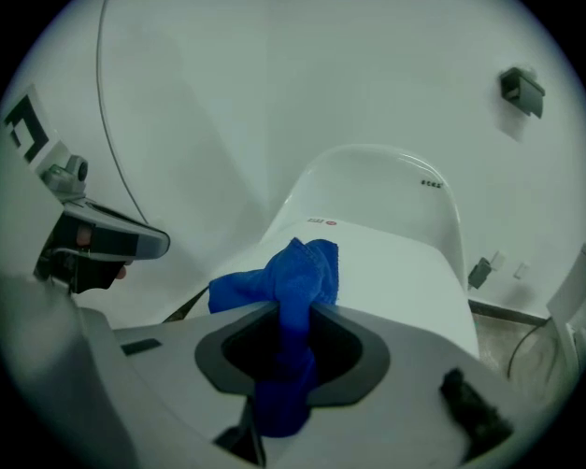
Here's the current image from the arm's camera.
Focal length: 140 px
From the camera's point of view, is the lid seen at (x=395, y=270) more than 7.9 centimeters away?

yes

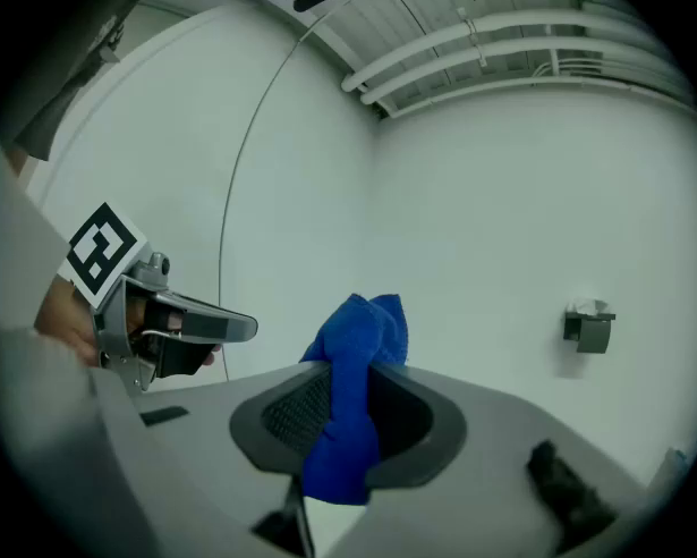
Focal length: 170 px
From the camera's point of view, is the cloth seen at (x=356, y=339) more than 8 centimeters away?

yes

